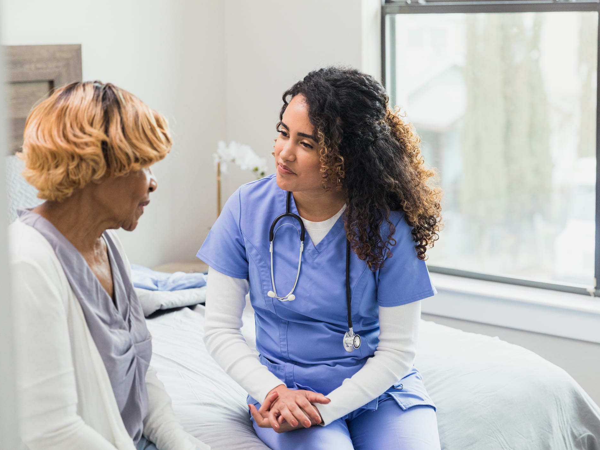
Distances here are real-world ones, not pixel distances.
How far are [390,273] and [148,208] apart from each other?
5.81 ft

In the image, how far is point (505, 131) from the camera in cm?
262

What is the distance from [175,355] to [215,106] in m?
1.70

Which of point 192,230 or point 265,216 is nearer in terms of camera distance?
point 265,216

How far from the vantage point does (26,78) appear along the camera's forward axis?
7.30ft

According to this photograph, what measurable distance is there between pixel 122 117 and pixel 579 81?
211 cm

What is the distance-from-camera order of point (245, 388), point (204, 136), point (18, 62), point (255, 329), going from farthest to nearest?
point (204, 136) → point (18, 62) → point (255, 329) → point (245, 388)

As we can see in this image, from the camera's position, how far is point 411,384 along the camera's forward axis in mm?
1430

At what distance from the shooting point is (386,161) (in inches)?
53.8

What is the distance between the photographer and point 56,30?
95.3 inches

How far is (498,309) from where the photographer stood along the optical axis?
8.21ft

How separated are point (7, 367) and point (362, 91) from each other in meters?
1.05

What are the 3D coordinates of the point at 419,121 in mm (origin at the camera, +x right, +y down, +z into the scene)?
(543, -471, 2884)

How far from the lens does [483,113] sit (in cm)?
266

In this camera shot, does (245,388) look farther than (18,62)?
No

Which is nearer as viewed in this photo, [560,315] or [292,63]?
[560,315]

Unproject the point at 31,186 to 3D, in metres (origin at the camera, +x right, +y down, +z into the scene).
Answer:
(-0.31, -0.04, 0.75)

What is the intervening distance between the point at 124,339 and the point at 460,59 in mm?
2227

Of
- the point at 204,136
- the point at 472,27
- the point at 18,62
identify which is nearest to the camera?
the point at 18,62

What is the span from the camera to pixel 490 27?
2.59 m

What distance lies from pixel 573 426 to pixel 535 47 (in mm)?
1540

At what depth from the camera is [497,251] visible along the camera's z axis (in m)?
2.73

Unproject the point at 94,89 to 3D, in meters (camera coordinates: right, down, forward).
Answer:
(-0.25, -0.17, 0.78)
